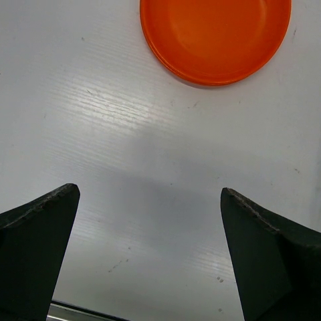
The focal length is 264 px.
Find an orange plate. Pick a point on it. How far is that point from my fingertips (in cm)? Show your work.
Where the fingertips would meet: pixel (147, 192), depth ≈ 14.9 cm
Orange plate: pixel (215, 37), depth ≈ 27.9 cm
Forward = object depth − fingertip depth = 27.9 − 14.9 = 13.0 cm
Right of the fingertips ≈ 6.7 cm
Down from the fingertips ≈ -15.1 cm
Total distance = √(forward² + right² + down²) = √(13.0² + 6.7² + (-15.1)²) = 21.0 cm
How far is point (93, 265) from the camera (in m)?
0.307
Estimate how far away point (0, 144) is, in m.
0.286
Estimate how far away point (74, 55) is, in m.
0.279
